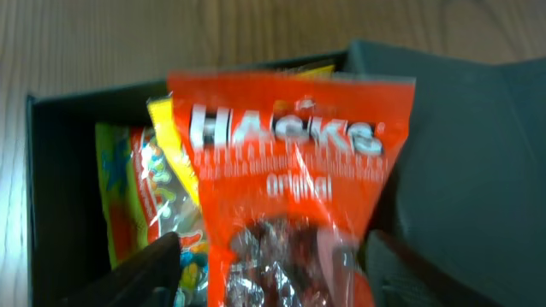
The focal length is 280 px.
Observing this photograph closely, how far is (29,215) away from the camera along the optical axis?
0.132 metres

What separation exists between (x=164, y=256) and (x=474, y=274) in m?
0.167

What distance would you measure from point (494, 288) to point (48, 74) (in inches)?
14.07

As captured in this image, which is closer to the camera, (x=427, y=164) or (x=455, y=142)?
(x=427, y=164)

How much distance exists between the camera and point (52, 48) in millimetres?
236

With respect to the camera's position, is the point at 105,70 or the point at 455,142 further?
the point at 105,70

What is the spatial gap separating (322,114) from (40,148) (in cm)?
14.6

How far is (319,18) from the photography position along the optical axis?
0.255m

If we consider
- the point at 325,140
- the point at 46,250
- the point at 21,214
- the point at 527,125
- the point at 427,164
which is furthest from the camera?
the point at 527,125

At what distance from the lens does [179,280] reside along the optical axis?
96 mm

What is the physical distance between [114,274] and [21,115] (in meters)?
0.235

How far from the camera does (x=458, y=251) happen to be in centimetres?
15.4

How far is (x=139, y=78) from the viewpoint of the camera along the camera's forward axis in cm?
23.4

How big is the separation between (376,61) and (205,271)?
0.173m

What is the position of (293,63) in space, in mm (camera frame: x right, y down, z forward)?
(12, -52, 159)

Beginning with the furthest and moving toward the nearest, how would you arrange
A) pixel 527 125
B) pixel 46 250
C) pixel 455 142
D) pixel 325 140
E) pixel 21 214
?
1. pixel 527 125
2. pixel 21 214
3. pixel 455 142
4. pixel 46 250
5. pixel 325 140

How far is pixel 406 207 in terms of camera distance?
0.469ft

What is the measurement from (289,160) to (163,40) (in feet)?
0.638

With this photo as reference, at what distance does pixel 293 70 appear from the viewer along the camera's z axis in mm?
160

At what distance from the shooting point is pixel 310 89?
0.113 metres

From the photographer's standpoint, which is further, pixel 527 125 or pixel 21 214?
pixel 527 125

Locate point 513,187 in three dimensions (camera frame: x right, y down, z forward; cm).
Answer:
(18.6, 2.6, 21.4)

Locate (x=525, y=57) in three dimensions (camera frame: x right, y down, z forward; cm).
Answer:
(23.5, -8.9, 25.8)
